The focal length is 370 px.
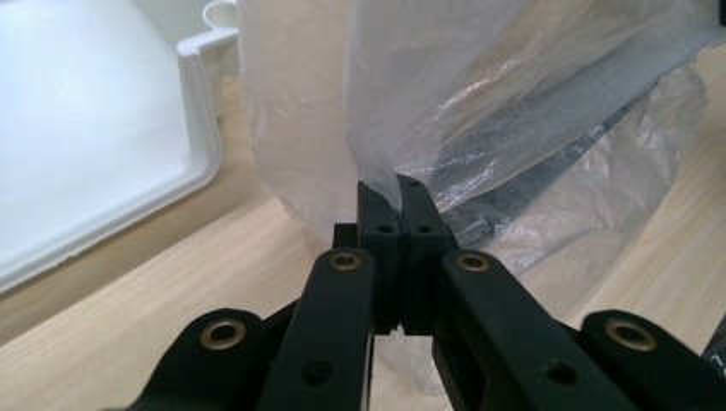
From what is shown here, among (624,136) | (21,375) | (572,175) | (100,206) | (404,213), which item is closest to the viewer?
(404,213)

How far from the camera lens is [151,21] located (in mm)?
231

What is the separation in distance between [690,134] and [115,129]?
0.42 metres

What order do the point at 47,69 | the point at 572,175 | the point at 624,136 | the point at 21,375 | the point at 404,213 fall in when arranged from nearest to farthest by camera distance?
the point at 404,213
the point at 21,375
the point at 47,69
the point at 572,175
the point at 624,136

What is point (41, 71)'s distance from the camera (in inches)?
8.09

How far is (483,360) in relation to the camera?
5.9cm

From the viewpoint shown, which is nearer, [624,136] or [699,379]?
[699,379]

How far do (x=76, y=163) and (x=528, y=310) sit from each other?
218mm

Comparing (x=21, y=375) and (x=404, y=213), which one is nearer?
(x=404, y=213)

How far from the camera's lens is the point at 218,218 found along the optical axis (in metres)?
0.19

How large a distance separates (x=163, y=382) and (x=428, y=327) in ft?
0.18

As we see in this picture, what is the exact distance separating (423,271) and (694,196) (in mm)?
310

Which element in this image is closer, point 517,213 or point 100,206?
point 100,206

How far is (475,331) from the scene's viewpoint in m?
0.06

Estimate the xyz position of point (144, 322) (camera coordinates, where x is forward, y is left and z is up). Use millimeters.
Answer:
(164, 97, -52)

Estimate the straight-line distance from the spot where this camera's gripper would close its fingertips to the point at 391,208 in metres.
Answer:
0.01

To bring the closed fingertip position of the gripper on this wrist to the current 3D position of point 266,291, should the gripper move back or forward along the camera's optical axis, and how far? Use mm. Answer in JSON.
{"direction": "forward", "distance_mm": 70}

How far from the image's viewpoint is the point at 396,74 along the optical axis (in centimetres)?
13.1

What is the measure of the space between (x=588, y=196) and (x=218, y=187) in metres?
0.24

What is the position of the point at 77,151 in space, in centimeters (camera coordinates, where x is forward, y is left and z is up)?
(19.1, 14.8, 2.8)

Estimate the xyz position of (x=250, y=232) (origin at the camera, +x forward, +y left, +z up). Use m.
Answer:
(0.193, 0.058, -0.014)

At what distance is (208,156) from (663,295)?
0.28 meters

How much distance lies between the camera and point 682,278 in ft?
0.80

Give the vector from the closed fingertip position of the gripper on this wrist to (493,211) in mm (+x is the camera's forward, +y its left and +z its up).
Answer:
(119, -71, -2)

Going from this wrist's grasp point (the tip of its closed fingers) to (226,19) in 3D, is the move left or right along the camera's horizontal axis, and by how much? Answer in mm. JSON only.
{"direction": "left", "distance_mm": 63}

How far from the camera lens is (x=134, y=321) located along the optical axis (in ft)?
0.54

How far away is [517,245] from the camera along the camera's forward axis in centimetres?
22.4
